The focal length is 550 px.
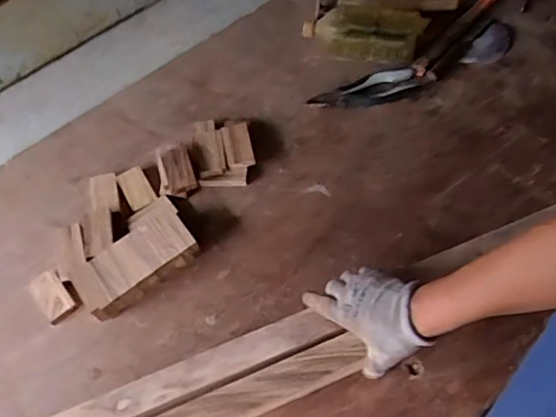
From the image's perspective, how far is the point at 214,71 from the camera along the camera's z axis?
3.376 ft

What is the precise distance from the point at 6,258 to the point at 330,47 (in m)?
0.67

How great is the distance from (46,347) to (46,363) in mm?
24

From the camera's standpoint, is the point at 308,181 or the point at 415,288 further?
the point at 308,181

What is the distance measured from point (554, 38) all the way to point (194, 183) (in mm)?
683

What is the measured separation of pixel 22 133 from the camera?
2.17 metres

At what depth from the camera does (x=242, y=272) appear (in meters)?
0.84

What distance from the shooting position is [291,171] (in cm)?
91.7

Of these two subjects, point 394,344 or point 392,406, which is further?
point 392,406

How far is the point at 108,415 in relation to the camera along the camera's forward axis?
0.71 m

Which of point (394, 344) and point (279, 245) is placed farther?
point (279, 245)

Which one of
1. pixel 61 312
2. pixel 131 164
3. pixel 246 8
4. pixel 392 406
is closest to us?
pixel 392 406

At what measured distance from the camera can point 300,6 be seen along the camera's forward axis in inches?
43.82

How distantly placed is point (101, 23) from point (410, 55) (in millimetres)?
1656

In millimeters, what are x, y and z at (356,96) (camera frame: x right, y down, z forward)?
(137, -197, 969)

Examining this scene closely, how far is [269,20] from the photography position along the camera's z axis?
1109 mm

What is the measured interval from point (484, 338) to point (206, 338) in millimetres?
386

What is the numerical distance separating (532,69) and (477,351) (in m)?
0.51

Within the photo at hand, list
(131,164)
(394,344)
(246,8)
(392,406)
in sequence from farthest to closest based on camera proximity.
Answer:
1. (246,8)
2. (131,164)
3. (392,406)
4. (394,344)

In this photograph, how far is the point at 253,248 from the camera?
0.86 m

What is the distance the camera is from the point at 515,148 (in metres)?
0.88

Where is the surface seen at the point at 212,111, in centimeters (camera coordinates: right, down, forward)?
(-12.0, -17.9, 101.6)

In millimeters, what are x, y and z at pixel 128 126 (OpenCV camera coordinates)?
(-270, -149, 996)
